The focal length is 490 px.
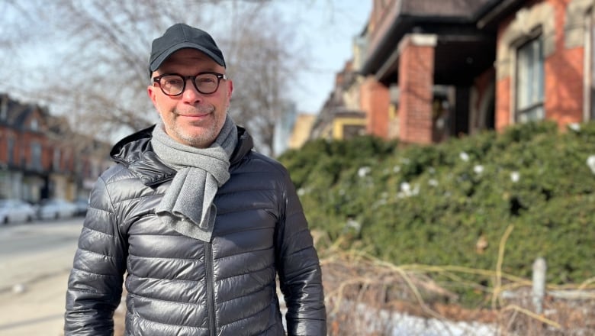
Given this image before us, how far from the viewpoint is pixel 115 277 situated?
189 centimetres

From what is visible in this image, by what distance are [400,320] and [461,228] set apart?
212 cm

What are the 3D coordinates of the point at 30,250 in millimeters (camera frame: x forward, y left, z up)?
(15719, 8480, -2632)

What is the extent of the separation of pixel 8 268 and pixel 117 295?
11794 millimetres

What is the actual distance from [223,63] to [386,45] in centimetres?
1029

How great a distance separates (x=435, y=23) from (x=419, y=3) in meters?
0.56

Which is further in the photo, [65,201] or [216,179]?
[65,201]

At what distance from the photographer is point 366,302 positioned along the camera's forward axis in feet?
12.1

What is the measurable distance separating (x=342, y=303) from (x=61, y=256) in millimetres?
12807

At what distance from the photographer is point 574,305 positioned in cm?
344

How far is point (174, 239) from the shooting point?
182cm

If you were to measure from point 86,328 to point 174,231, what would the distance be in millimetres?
467

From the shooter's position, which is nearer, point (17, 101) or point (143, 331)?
point (143, 331)

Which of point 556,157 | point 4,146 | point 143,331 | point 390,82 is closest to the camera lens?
point 143,331

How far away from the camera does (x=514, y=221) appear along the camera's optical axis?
5105 millimetres

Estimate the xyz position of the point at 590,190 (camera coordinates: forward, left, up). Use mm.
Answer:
(4781, -2838, -218)

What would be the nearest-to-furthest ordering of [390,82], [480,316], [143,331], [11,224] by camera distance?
[143,331]
[480,316]
[390,82]
[11,224]

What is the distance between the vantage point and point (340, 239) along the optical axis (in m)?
5.93

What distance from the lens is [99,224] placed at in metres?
1.85

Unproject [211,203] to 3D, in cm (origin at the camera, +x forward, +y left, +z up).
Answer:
(179, 31, -13)

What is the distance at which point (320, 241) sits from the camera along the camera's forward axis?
6.08 meters

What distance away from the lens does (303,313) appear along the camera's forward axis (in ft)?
6.54

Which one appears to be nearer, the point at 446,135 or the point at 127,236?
the point at 127,236
